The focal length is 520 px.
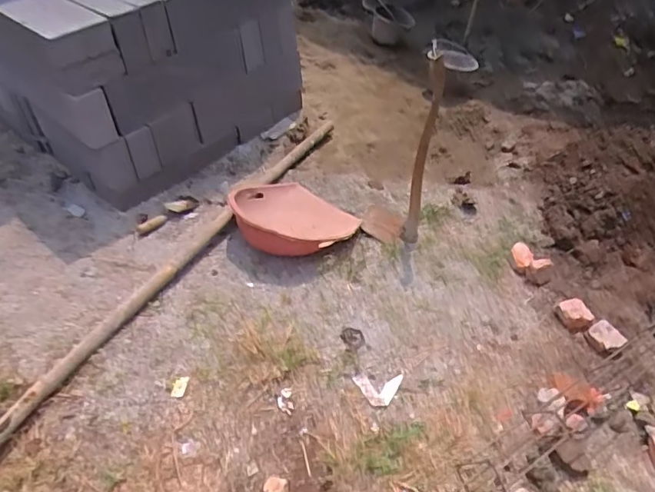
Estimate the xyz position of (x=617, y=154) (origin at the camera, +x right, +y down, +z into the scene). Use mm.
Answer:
(1132, -358, 2010)

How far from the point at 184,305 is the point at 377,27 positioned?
152.5 centimetres

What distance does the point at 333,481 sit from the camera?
4.058 feet

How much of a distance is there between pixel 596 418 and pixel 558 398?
0.16 m

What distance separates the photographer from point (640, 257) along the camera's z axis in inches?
70.15

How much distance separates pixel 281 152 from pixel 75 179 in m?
0.71

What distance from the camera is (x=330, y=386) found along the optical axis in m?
1.40

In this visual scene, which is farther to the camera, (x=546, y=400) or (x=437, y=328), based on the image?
(x=437, y=328)

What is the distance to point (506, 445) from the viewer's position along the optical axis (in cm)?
130.4

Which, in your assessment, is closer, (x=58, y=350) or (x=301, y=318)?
(x=58, y=350)

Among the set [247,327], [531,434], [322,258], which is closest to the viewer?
[531,434]

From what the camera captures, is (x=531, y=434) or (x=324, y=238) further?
(x=324, y=238)

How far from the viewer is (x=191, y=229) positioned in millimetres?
1711

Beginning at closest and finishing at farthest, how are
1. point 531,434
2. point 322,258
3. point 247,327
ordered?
1. point 531,434
2. point 247,327
3. point 322,258

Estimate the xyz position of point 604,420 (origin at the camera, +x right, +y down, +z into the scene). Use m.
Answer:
(0.756, 0.475, 1.405)

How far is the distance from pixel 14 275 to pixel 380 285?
1083mm

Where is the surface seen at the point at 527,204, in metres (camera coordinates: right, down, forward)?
(0.769, -0.161, 1.980)

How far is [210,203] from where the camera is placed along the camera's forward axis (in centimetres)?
177.2

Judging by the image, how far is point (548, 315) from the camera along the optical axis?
1.65 m

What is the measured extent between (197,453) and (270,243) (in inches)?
24.92

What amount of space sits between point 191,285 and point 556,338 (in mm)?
1129

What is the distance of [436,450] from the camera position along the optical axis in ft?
4.29

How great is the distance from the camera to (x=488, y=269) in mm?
1726
